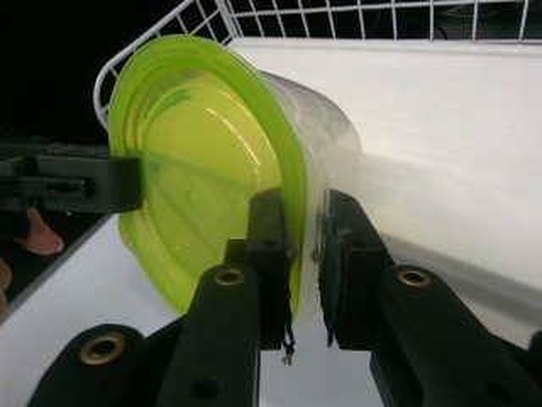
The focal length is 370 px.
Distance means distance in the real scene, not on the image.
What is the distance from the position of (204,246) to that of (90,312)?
0.382m

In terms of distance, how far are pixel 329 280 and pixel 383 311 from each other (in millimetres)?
18

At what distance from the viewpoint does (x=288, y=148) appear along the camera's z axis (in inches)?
4.12

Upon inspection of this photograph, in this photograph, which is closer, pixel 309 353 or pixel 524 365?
pixel 524 365

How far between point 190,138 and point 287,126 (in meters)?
0.049

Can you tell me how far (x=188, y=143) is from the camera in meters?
0.141

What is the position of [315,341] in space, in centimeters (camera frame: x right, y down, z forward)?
(4.2, 12.9, 34.6)

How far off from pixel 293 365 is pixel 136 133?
266 mm

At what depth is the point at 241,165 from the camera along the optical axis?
0.126 metres

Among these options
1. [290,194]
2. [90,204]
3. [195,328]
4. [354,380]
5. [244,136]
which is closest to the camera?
[195,328]

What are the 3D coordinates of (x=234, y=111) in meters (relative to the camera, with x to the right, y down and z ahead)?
(-0.012, -0.031, 0.125)

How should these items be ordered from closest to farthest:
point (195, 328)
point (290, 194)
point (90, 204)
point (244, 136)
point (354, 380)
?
point (195, 328)
point (290, 194)
point (244, 136)
point (90, 204)
point (354, 380)

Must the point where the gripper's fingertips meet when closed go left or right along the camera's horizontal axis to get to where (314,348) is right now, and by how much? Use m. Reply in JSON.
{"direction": "right", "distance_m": 0.033}

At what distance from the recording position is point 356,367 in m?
0.320

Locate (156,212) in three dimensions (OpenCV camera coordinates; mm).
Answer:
(-50, 4, 161)

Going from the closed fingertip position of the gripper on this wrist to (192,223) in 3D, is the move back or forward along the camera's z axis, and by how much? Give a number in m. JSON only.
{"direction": "forward", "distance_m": 0.038}

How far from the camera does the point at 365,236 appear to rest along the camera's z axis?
0.082m

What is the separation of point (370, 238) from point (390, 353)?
23mm

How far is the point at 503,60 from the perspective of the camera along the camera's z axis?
21.9 cm

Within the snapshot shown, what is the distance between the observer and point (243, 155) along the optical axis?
12.4 cm

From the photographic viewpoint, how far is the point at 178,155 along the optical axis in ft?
0.476

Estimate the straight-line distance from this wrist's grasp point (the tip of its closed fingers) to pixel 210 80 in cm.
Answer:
5.7

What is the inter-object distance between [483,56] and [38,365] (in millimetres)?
537

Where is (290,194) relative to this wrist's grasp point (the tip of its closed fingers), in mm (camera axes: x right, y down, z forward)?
(-1, -9, -9)

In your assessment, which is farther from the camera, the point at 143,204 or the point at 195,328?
the point at 143,204

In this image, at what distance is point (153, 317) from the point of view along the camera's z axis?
421 millimetres

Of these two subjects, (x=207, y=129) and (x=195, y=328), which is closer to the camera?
(x=195, y=328)
